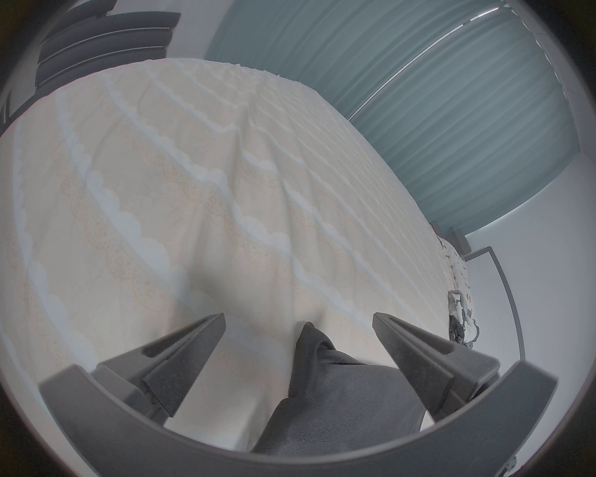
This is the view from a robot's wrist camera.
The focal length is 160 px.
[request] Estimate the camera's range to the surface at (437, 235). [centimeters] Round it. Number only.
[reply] 129
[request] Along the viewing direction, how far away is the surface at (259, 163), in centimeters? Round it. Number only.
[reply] 17
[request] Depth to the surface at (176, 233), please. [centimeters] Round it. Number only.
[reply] 9
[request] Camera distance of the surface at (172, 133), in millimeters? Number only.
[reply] 117
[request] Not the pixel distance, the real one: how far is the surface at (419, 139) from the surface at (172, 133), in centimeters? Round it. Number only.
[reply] 157
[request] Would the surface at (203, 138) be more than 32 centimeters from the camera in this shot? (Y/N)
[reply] N
